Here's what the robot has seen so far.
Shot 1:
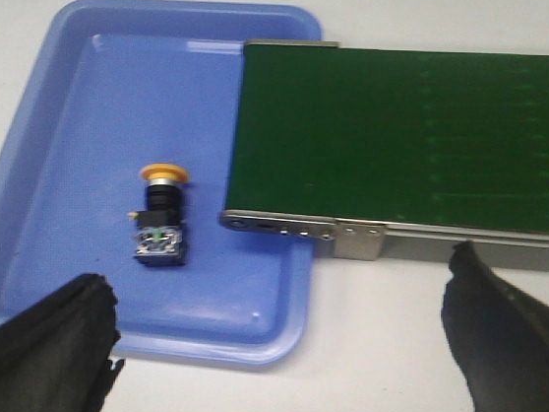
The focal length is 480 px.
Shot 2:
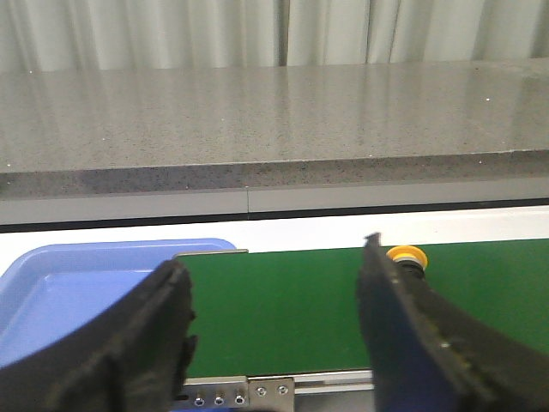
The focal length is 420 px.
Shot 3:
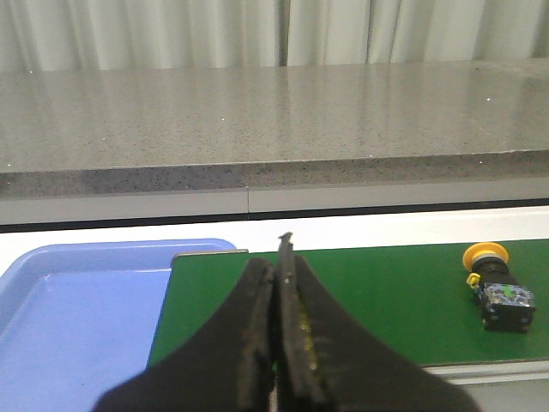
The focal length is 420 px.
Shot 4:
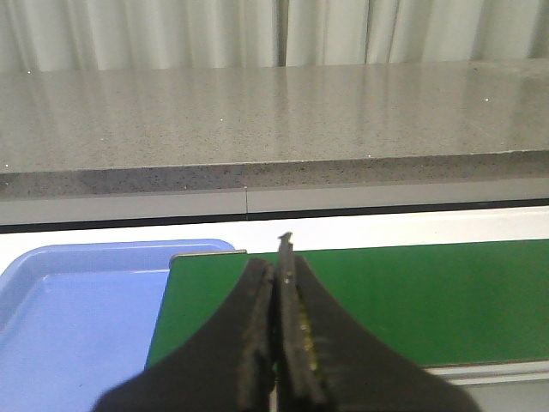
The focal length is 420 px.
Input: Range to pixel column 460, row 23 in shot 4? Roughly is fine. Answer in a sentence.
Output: The picture puts pixel column 460, row 23 in shot 4 at a depth of 113 cm.
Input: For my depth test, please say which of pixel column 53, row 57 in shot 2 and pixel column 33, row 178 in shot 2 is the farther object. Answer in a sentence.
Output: Between pixel column 33, row 178 in shot 2 and pixel column 53, row 57 in shot 2, the one that lies farther from the camera is pixel column 53, row 57 in shot 2.
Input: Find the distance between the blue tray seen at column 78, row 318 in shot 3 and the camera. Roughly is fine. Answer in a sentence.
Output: The blue tray seen at column 78, row 318 in shot 3 has a depth from the camera of 45 cm.
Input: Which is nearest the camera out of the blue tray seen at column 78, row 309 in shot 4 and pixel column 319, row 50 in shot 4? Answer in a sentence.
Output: Comparing the blue tray seen at column 78, row 309 in shot 4 and pixel column 319, row 50 in shot 4, the smaller distance from the camera belongs to the blue tray seen at column 78, row 309 in shot 4.
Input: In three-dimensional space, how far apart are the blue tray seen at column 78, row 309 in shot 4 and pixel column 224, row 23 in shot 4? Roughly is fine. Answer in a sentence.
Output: The distance separating the blue tray seen at column 78, row 309 in shot 4 and pixel column 224, row 23 in shot 4 is roughly 83 cm.
